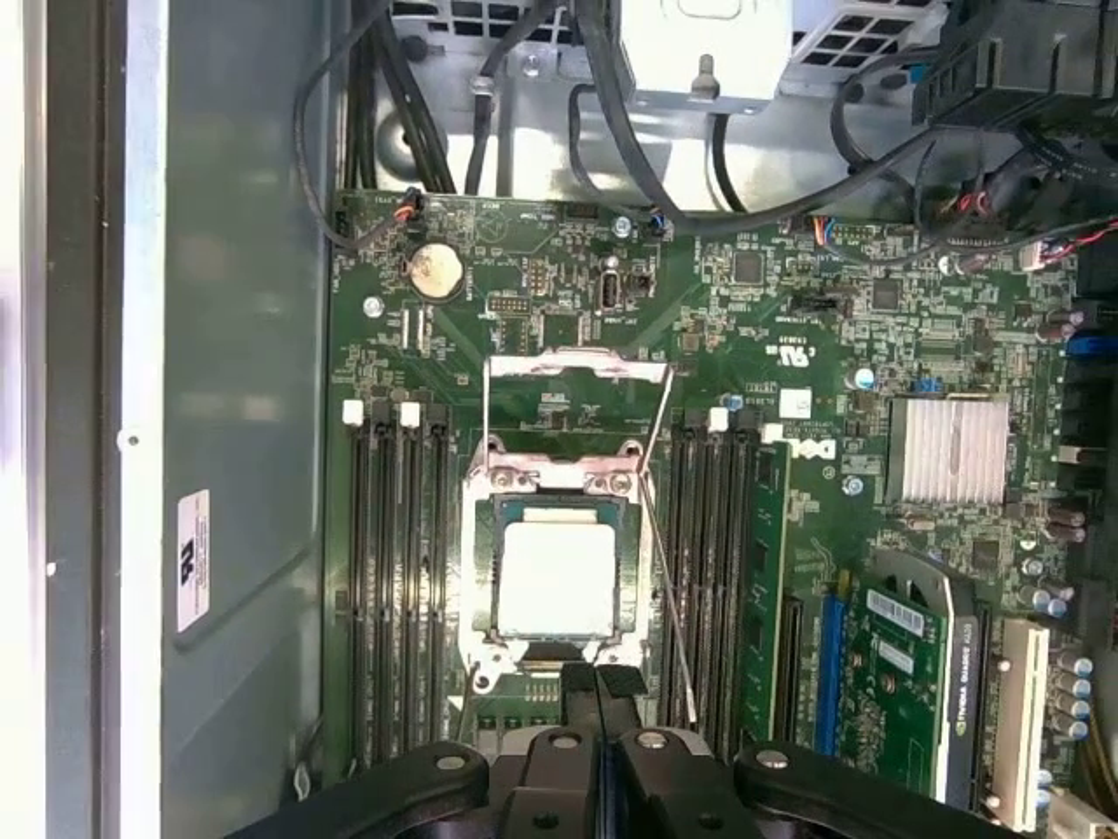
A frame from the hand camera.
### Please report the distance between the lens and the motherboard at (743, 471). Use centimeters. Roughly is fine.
28 cm

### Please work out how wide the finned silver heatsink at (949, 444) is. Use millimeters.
48 mm

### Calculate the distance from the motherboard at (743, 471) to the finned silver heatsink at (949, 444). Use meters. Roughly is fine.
0.09 m

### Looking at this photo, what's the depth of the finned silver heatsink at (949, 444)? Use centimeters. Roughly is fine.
28 cm

